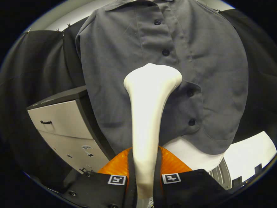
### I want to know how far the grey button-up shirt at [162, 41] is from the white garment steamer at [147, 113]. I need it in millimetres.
~193 millimetres

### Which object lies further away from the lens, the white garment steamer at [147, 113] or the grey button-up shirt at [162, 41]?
Farther: the grey button-up shirt

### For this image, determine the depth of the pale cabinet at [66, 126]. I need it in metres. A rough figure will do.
Looks like 0.30 metres.

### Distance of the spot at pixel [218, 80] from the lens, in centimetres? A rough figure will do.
18 centimetres from the camera.

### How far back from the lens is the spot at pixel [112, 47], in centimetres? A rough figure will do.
Approximately 21 centimetres.

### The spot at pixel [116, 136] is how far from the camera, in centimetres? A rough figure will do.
That's 25 centimetres.

